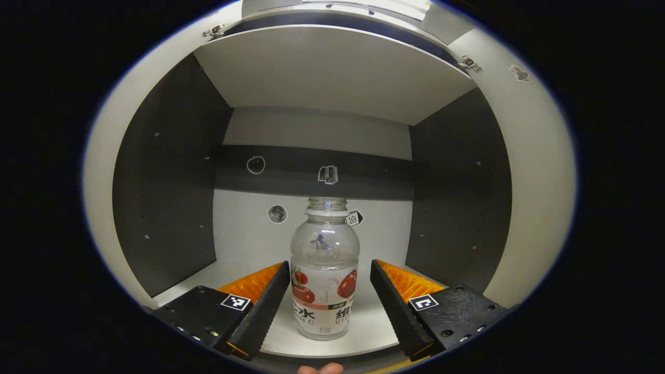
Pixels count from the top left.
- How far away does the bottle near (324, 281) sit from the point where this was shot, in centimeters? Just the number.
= 10.7
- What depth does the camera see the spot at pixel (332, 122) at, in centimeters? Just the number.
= 34.1
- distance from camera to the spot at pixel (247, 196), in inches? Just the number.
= 12.2
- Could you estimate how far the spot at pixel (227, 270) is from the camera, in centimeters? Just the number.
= 27.9
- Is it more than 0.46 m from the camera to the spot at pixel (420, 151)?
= no
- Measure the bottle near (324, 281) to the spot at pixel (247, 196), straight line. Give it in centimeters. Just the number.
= 26.9
